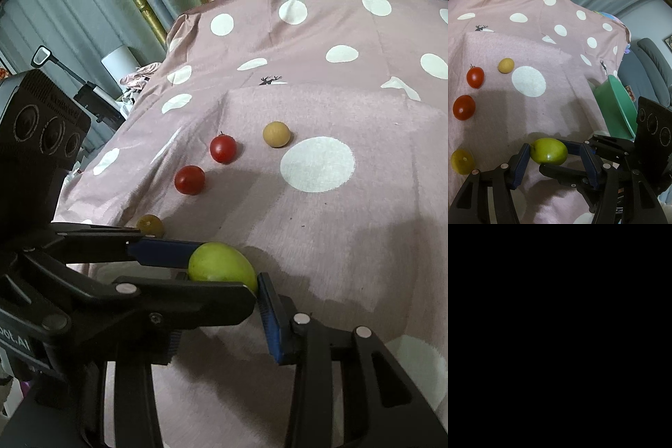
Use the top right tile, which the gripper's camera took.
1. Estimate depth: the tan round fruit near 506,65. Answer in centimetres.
Depth: 14.2 centimetres.
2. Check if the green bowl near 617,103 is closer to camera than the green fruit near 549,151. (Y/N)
N
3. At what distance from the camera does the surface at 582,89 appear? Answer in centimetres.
Somewhere near 23.0 centimetres.
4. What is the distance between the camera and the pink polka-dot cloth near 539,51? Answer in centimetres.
That's 20.8 centimetres.
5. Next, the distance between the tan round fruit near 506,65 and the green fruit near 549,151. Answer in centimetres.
Around 14.2 centimetres.
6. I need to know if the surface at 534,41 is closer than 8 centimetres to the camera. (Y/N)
N
